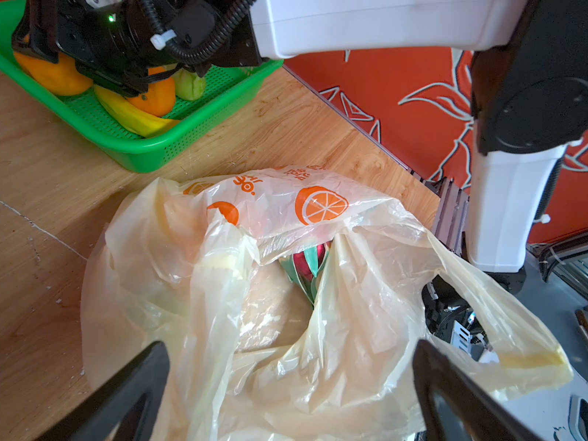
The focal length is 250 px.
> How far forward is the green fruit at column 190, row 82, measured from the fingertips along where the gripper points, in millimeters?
406mm or so.
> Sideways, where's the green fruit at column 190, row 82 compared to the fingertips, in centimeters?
It comes to 16cm to the left.
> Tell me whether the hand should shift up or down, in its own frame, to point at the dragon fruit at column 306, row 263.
Move the gripper down.
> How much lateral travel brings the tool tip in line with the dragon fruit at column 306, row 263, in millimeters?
Roughly 26mm to the right.
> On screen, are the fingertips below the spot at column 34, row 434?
No.
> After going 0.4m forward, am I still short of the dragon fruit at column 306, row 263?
No.
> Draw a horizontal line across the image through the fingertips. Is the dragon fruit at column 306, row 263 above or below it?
The dragon fruit at column 306, row 263 appears above the fingertips in the image.
